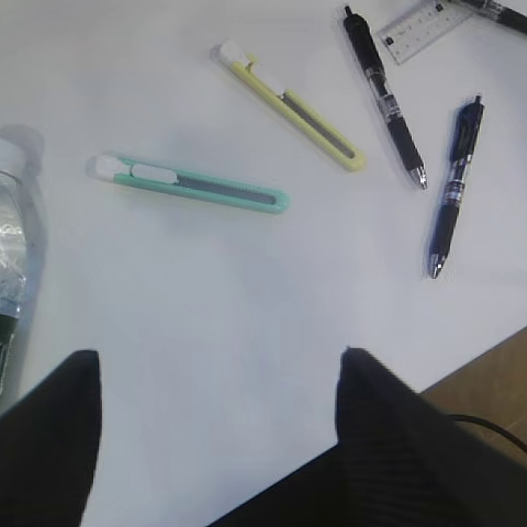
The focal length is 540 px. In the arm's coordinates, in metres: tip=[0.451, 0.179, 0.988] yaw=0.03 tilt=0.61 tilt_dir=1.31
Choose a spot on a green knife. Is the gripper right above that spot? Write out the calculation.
Green knife: pixel (189, 182)
Going straight down, the gripper lands at: (146, 369)
Error right in the picture ≈ 0.024 m
Error up in the picture ≈ 0.118 m
Picture right, in the arm's axes = (cos(yaw), sin(yaw)) = (cos(0.03), sin(0.03)) = (1.000, 0.030)
Picture up, in the arm's axes = (-sin(yaw), cos(yaw)) = (-0.030, 1.000)
Move = error right × picture right + error up × picture up = 0.024 × (1.000, 0.030) + 0.118 × (-0.030, 1.000) = (0.020, 0.119) m
New position = tip + move = (0.451, 0.179) + (0.020, 0.119) = (0.471, 0.298) m
Length of the move = √(0.020² + 0.119²) = 0.121 m
Lined up (within 0.02 m)? 0.121 ≥ 0.02, so no
